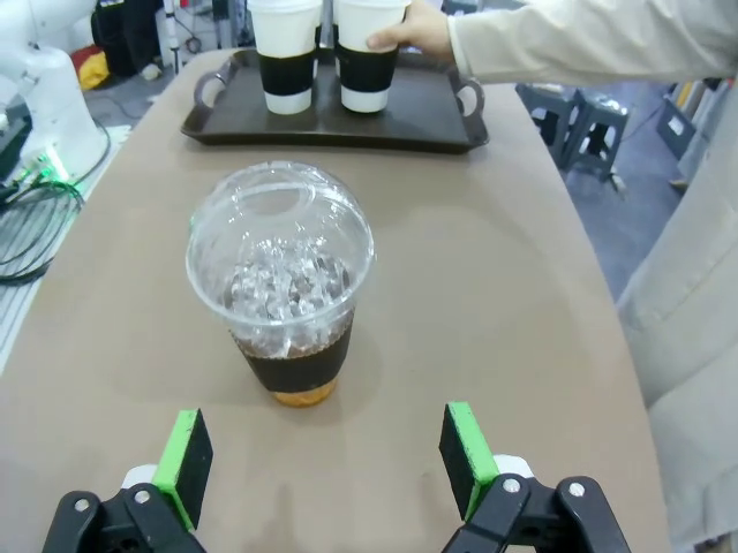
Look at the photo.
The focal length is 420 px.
**Need the closer of the surface at column 460, row 163 and the surface at column 539, row 389 to the camera. Tell me briefly.**
The surface at column 539, row 389 is closer to the camera.

**Distance of the surface at column 539, row 389 relative to the surface at column 164, row 532? Tell me briefly.**
Roughly 27 centimeters in a straight line.

**depth of the surface at column 623, row 168 relative to the surface at column 551, row 528, how much more
Tell me briefly.**
By about 155 centimeters.

**Who's farther from the camera here, the surface at column 542, row 152 or the surface at column 547, row 409? Tell me briefly.**
The surface at column 542, row 152 is the more distant one.

